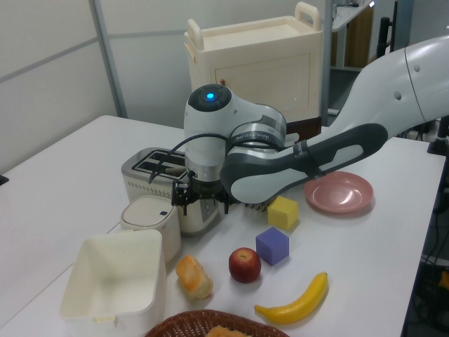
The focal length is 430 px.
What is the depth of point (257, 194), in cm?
66.4
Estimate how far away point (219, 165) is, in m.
0.77
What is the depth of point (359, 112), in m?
0.59
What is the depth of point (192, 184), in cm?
84.6
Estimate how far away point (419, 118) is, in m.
0.59
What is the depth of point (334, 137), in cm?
60.0
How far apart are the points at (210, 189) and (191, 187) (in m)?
0.05
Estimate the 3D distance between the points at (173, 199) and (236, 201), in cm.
13.4
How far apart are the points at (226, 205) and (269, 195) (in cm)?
27.5
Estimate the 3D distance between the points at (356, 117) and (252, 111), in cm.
17.9
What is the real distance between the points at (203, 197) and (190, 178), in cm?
7.8
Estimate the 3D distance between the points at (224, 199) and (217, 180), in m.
0.10
